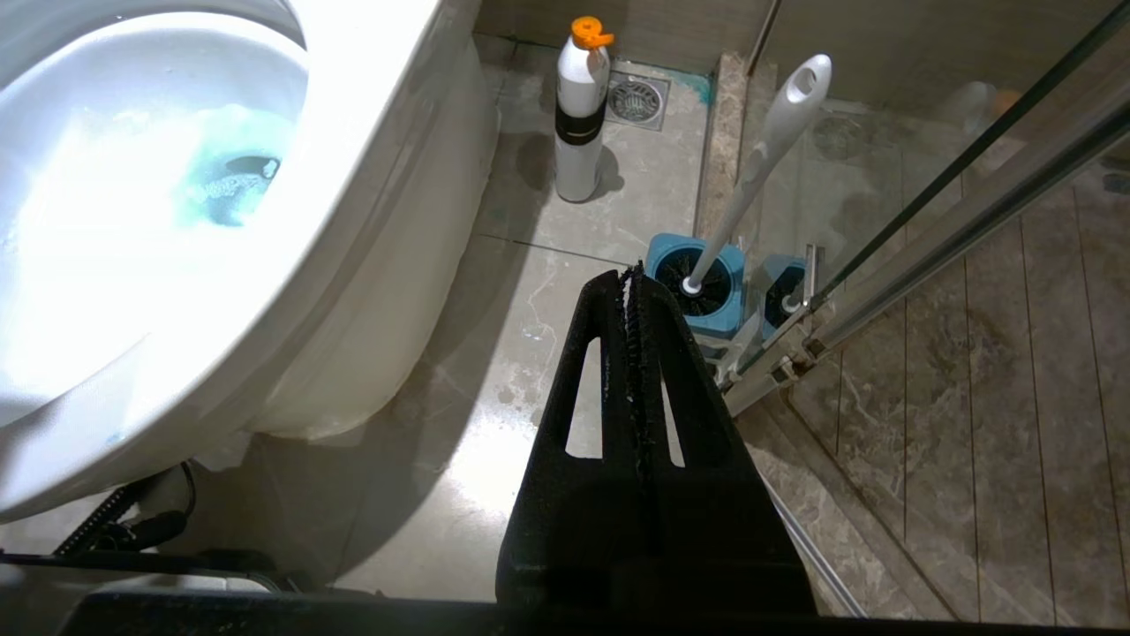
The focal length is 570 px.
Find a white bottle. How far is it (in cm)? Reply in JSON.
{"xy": [583, 63], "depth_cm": 59.5}
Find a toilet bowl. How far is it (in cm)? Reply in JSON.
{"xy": [249, 138], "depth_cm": 53.6}
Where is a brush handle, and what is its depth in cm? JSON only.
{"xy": [794, 109], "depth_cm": 34.2}
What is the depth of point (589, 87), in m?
0.614
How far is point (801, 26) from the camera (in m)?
0.735
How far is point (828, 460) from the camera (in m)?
0.659
